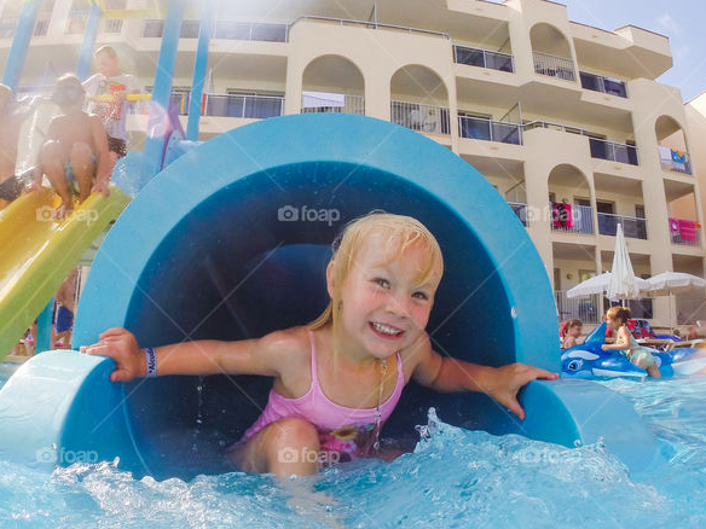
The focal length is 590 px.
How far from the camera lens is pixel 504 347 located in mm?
2392

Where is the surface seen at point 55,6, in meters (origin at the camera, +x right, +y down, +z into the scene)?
(-9.21, -7.96, 17.53)

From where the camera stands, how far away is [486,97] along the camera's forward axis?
18814 millimetres

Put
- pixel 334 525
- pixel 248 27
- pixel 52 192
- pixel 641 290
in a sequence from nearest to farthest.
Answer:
pixel 334 525
pixel 52 192
pixel 641 290
pixel 248 27

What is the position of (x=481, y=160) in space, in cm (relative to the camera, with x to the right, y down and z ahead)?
(359, -295, 1743)

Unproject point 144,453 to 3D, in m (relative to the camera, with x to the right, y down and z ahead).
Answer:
(-0.83, 0.75, 2.22)

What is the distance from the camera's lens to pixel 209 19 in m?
7.24

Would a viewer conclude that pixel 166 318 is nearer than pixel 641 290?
Yes

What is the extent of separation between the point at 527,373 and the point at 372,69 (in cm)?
1526

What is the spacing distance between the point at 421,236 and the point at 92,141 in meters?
3.70

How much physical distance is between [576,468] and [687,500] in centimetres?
44

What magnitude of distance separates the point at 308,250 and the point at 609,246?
54.4 feet

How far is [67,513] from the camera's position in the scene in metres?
1.39

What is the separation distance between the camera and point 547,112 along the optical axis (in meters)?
19.7

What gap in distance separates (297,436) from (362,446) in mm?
425

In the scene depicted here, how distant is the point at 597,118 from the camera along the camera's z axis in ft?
67.2

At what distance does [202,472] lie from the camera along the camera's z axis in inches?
86.5

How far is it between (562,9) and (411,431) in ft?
65.8

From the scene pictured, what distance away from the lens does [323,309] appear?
347cm

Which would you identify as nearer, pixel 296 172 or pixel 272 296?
pixel 296 172

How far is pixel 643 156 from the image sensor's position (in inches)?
787

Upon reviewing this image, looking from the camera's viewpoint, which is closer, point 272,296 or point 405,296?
point 405,296

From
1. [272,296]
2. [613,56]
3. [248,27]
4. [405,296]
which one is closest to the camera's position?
[405,296]
